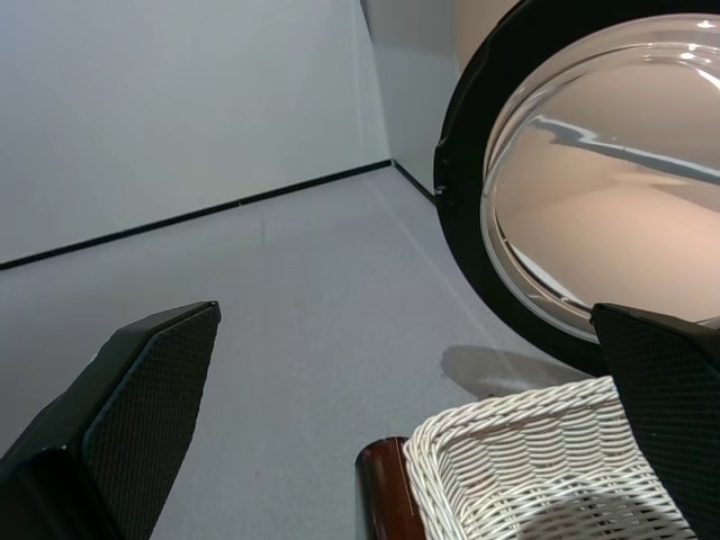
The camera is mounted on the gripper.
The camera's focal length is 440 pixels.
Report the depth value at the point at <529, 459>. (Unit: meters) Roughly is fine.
0.28 meters
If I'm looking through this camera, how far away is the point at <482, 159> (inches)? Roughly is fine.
19 inches
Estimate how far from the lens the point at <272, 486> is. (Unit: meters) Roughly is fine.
0.71 meters
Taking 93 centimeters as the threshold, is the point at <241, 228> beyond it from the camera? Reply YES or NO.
YES
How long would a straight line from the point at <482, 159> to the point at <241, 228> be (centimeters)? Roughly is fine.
131 centimeters
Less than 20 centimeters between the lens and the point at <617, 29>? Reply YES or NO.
NO
